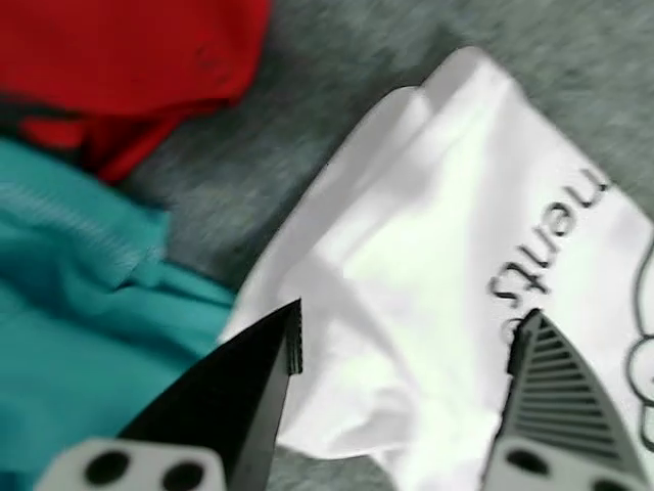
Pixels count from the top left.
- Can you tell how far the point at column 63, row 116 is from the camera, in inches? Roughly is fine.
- about 6 inches
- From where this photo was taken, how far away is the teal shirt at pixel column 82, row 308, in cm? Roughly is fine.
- about 16 centimetres
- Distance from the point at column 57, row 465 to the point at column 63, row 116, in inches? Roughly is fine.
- about 5 inches
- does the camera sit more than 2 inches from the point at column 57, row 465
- yes
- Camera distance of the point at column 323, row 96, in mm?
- about 179 millimetres
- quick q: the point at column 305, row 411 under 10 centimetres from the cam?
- no
